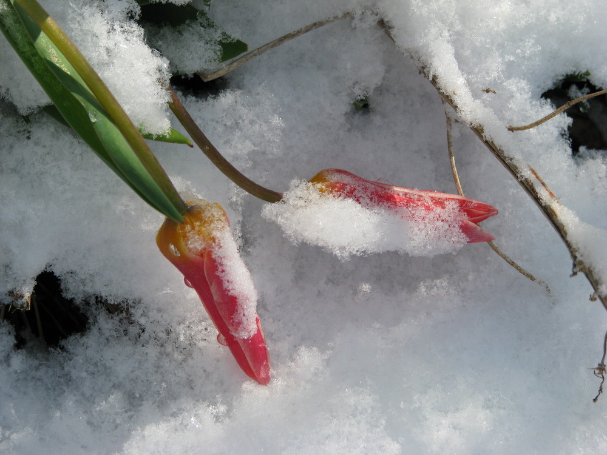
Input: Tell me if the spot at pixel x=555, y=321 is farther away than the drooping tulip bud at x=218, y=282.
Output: yes
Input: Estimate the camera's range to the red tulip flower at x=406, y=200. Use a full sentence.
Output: The depth at the red tulip flower at x=406, y=200 is 22.4 cm.
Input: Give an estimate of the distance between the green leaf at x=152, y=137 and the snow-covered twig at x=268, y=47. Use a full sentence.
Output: In the real scene, the green leaf at x=152, y=137 and the snow-covered twig at x=268, y=47 are separated by 5.0 cm, point to point.
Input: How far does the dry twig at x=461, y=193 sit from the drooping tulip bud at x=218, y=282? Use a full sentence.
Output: Measured in 3D, the distance from the drooping tulip bud at x=218, y=282 to the dry twig at x=461, y=193 is 8.6 cm.
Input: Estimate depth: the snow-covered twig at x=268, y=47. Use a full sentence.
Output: The camera sees the snow-covered twig at x=268, y=47 at a depth of 23.8 cm.
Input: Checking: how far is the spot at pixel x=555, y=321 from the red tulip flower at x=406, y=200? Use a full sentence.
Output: From the spot at pixel x=555, y=321 to the red tulip flower at x=406, y=200 it is 7.4 cm.
